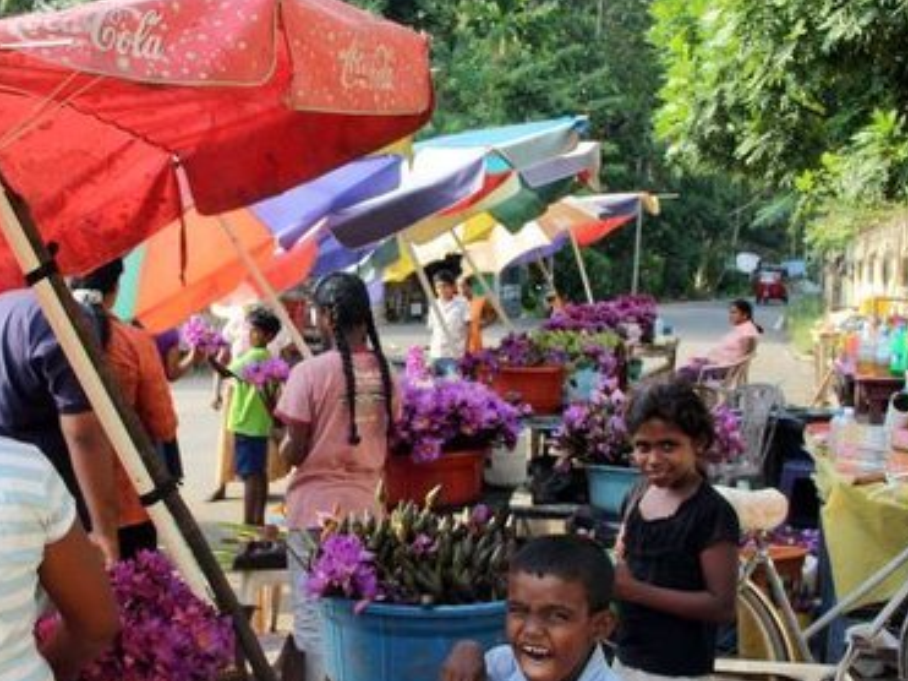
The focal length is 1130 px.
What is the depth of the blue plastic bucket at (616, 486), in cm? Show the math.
Endpoints: (586, 479), (640, 479)
Real size ≈ 22.6 cm
Size in pixels = 640 - 586 = 54 px
Depth = focal length · real size / size in pixels = 1130 · 22.6 / 54 = 472.9 cm
